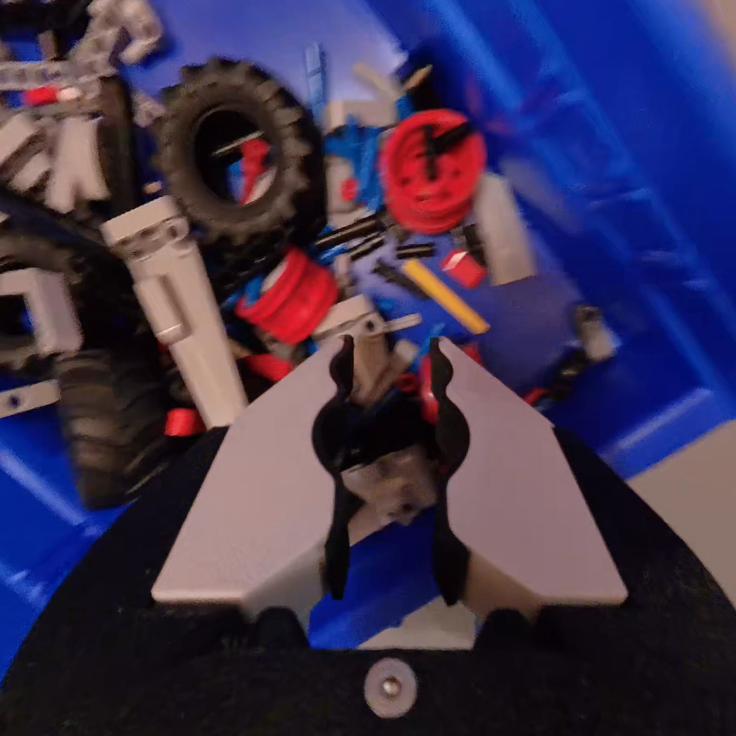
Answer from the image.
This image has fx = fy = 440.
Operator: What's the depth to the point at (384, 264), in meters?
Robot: The point at (384, 264) sits about 0.168 meters away.
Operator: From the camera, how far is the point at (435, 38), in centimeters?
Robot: Approximately 11.7 centimeters.
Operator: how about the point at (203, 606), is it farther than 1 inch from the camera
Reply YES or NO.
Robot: YES.
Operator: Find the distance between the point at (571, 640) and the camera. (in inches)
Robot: 2.2 inches from the camera.
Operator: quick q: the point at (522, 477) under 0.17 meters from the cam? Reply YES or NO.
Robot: YES.
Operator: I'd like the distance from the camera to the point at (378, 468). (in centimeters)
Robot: Around 16.4 centimeters.
